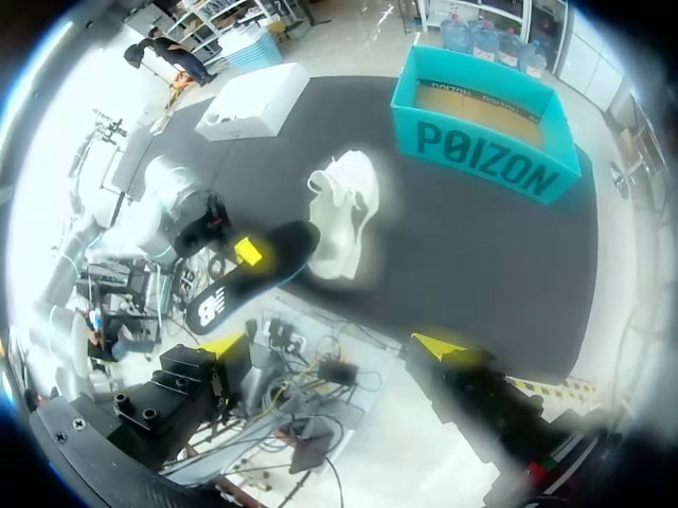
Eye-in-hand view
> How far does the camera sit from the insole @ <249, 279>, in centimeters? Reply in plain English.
About 30.6 cm.
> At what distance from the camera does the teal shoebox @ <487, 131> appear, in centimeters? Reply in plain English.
It's roughly 27.0 cm from the lens.
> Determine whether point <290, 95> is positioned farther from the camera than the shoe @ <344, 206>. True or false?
True
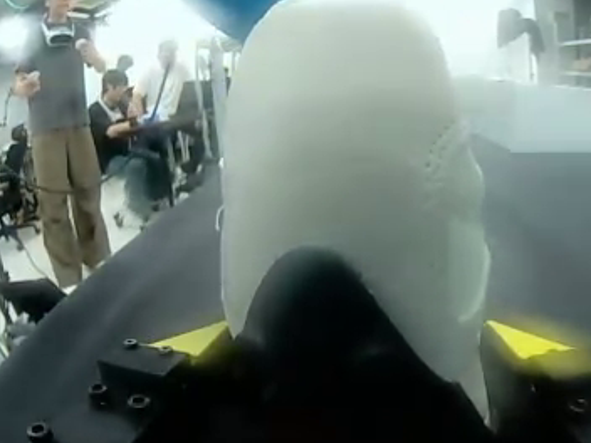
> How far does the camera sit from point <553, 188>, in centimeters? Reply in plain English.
About 26.7 cm.
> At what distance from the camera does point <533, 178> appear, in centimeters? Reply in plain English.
It's roughly 30.1 cm from the lens.
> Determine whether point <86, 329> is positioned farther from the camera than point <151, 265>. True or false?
False
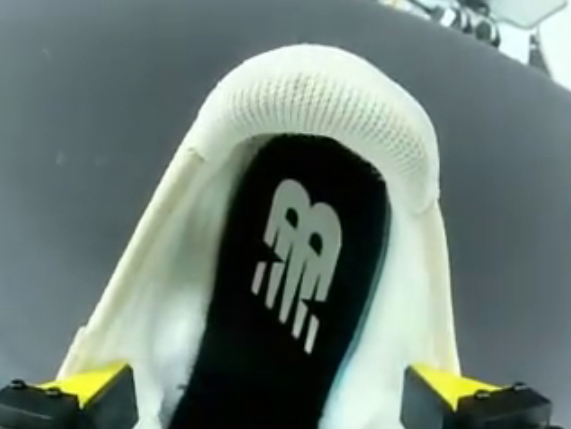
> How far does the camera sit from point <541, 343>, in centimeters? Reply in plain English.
About 18.0 cm.
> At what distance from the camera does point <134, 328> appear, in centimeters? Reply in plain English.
It's roughly 10.2 cm from the lens.
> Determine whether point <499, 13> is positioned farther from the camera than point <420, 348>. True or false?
True
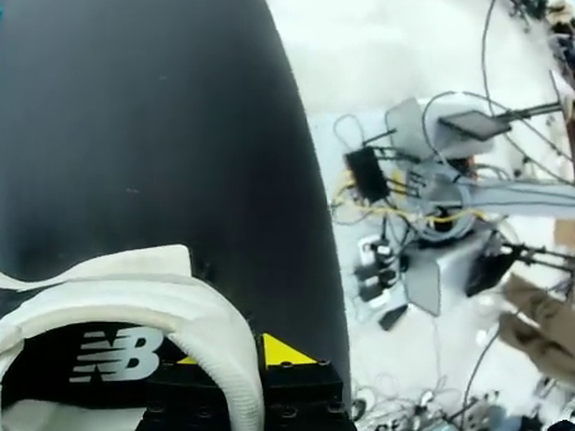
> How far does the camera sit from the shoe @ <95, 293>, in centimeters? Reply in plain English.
About 6.7 cm.
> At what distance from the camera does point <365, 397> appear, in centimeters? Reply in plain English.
It's roughly 111.2 cm from the lens.
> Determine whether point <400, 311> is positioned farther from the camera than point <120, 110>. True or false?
True
